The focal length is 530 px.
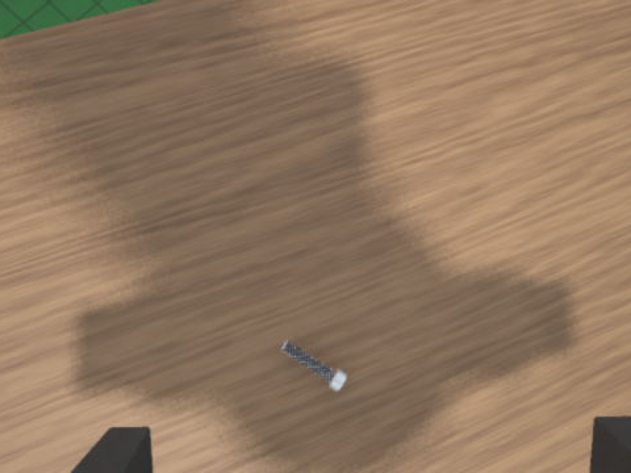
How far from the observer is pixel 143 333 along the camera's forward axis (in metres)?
0.160

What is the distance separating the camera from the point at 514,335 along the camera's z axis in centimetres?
17.6

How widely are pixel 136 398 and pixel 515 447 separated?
11.9 centimetres

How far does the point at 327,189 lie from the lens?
0.175 m

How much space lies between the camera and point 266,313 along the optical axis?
0.166 m

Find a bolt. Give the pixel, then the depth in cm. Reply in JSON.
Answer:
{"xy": [316, 365], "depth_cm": 16.1}

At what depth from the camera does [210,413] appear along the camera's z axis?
0.521 ft

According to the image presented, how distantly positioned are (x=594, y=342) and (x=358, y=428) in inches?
3.40

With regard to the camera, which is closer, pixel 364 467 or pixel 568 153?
pixel 364 467

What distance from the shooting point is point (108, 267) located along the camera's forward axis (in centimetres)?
16.2

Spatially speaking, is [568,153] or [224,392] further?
[568,153]

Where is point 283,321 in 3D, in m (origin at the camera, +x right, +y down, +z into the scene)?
(-0.010, 0.026, 0.166)

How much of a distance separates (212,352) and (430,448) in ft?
0.242

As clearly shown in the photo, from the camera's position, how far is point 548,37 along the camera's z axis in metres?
0.197

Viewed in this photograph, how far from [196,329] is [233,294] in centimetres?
1.5

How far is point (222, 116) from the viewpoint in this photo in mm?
174

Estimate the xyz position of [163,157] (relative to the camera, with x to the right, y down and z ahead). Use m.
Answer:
(-0.048, -0.025, 0.169)
